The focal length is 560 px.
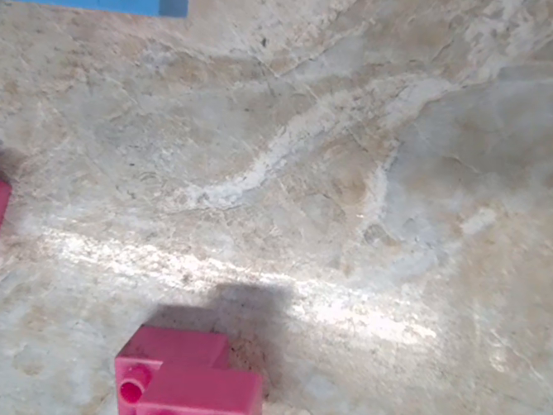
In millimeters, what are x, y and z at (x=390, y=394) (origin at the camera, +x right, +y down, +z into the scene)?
(38, 57, 184)

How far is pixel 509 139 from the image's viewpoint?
155mm

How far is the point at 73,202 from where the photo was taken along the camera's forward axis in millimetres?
190

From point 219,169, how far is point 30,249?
7.4 cm

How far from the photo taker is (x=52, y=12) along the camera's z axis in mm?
174

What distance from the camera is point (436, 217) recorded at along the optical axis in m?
0.165

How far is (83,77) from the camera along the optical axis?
17.8 cm

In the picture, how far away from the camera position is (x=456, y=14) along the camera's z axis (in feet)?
0.490

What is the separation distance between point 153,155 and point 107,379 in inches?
3.13

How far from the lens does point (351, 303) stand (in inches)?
7.03

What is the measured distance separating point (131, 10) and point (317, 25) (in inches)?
2.08

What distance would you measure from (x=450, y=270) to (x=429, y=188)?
1.00 inches

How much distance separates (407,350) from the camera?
17.9 cm

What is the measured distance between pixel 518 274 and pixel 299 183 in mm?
71

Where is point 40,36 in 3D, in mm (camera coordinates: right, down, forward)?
(-73, -50, 177)

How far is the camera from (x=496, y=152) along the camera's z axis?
0.157 m

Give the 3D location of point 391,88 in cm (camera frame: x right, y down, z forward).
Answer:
(3.4, -3.2, 15.8)

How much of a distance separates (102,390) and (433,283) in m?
0.123
